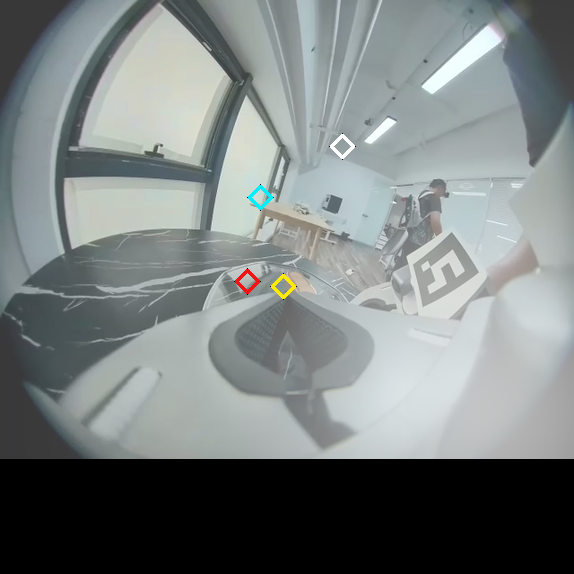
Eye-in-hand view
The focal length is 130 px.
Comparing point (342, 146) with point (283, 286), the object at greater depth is point (342, 146).
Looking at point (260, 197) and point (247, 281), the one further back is point (260, 197).
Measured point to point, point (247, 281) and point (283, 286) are 0.08 metres apart.
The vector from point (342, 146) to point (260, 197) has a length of 3.20 metres.
